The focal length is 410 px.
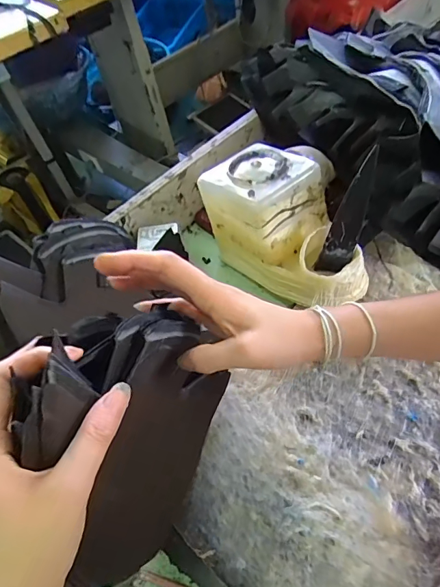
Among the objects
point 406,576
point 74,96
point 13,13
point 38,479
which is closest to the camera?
point 38,479

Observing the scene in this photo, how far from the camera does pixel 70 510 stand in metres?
0.20

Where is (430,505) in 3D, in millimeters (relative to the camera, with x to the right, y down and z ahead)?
(184, 186, 314)

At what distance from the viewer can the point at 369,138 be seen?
53.8cm

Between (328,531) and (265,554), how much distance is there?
56 millimetres

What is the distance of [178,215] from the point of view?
0.61m

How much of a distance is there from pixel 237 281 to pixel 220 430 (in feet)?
0.77

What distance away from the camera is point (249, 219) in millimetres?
453

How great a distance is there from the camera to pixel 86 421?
22.3cm

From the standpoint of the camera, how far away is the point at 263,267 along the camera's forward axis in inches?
19.29

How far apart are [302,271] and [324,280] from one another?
29 millimetres

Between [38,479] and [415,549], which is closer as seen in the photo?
[38,479]

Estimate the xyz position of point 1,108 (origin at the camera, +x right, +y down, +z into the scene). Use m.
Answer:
(-0.814, -0.687, 1.840)

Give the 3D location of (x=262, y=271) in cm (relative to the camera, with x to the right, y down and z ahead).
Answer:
(5.6, -2.2, 49.6)

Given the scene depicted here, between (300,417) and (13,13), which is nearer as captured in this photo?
(300,417)

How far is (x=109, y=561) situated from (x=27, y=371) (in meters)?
0.20

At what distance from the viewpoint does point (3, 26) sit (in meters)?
1.30

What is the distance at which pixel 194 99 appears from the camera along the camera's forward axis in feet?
7.91

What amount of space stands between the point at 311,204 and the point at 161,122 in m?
1.50

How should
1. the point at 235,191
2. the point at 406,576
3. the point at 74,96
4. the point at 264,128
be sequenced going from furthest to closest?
the point at 74,96
the point at 264,128
the point at 235,191
the point at 406,576

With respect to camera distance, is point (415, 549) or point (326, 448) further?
point (326, 448)

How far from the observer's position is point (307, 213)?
47.3 cm

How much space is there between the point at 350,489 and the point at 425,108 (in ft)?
1.25
